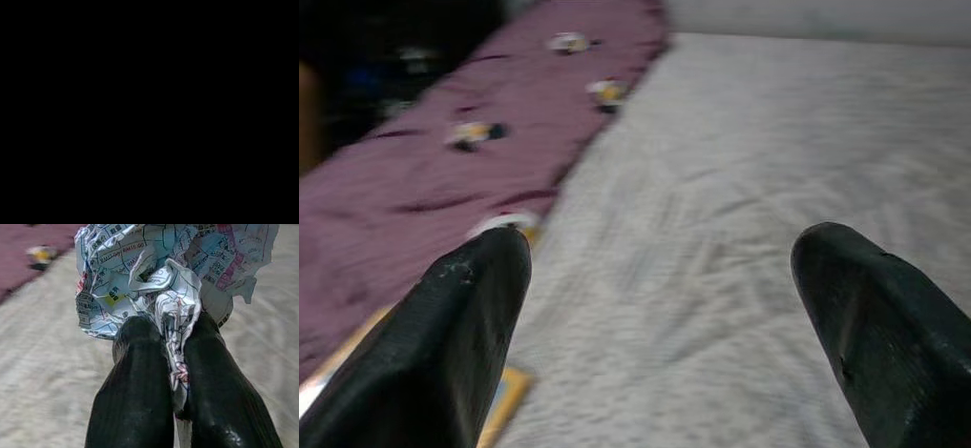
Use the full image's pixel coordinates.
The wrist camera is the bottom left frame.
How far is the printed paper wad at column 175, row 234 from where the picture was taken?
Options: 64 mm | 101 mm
101 mm

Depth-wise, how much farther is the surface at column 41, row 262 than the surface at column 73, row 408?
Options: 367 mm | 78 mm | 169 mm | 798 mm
367 mm

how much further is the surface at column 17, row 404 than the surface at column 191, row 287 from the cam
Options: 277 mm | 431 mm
431 mm

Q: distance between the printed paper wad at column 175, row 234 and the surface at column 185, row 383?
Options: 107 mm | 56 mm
56 mm

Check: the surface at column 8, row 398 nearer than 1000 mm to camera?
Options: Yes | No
Yes

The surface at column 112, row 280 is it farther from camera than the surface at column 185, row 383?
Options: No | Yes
Yes

